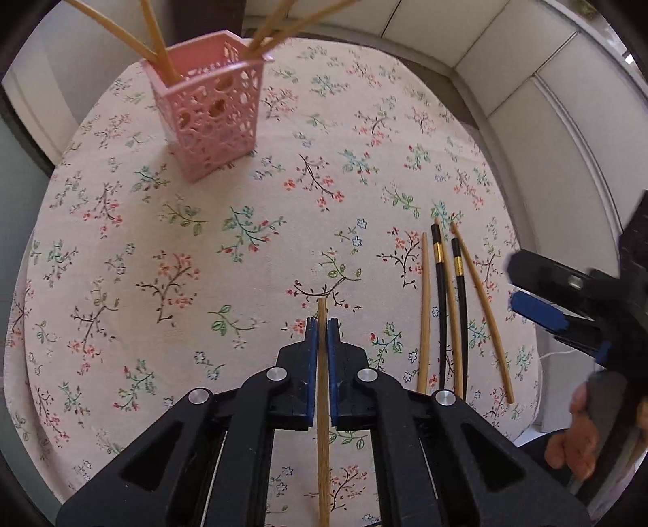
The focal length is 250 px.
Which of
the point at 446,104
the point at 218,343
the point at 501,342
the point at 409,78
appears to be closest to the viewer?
the point at 218,343

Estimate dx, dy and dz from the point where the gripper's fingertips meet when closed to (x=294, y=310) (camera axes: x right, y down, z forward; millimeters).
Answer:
(-22, -1, 53)

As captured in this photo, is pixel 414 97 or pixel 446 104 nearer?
pixel 414 97

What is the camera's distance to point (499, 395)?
0.693ft

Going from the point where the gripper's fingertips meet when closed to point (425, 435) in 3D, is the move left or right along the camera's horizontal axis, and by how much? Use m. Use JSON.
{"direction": "right", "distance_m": 0.033}

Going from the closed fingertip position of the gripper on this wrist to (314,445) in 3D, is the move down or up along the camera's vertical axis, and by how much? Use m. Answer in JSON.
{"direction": "down", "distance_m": 0.106}

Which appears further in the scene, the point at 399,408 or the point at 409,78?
the point at 409,78

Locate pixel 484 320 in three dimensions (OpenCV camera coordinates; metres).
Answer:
(0.176, 0.061, 0.229)

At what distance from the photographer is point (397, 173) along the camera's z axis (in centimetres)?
24.6

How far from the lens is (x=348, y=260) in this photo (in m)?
0.206

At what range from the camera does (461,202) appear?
263mm

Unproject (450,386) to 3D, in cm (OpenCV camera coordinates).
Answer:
(12.2, 11.7, 19.9)

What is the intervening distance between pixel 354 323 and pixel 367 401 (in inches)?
4.77

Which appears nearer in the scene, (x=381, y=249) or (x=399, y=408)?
(x=399, y=408)

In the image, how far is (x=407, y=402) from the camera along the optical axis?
0.216 ft

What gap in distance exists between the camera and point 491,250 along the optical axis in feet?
0.846

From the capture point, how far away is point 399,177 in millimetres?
245

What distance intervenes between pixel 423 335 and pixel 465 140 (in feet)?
1.015

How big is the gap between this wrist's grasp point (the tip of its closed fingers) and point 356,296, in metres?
0.074

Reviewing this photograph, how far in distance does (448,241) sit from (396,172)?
0.301 feet

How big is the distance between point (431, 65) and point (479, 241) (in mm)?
1161

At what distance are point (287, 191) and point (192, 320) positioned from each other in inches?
5.12

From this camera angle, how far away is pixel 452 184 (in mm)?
268

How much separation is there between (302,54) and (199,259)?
0.311 metres

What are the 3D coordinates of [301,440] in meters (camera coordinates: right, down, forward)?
(-0.017, 0.135, 0.158)

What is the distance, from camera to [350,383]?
0.260 feet

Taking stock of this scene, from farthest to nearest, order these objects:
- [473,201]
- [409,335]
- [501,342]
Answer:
[473,201] > [501,342] > [409,335]
